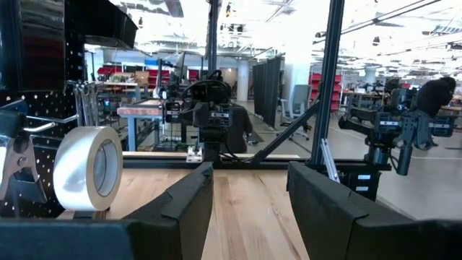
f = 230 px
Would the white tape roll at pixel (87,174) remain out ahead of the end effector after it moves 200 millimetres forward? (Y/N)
N.
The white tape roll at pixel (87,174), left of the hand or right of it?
My answer: left.
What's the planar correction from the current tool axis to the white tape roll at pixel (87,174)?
The gripper should go 183 millimetres to the left and 86 millimetres down.
